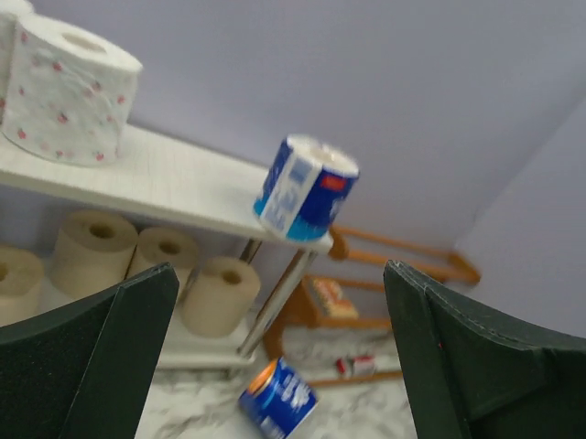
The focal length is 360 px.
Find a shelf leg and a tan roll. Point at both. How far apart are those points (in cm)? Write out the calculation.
Shelf leg: at (302, 261), depth ≈ 54.2 cm
Tan roll: at (222, 293), depth ≈ 59.5 cm
Difference in the image plane ≈ 14.4 cm
Depth difference = 59.5 − 54.2 = 5.3 cm
Straight-line distance = √(difference in the image plane² + depth difference²) = √(14.4² + 5.3²) = 15.3 cm
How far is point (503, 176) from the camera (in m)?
0.854
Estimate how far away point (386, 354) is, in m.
0.895
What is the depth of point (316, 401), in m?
0.592
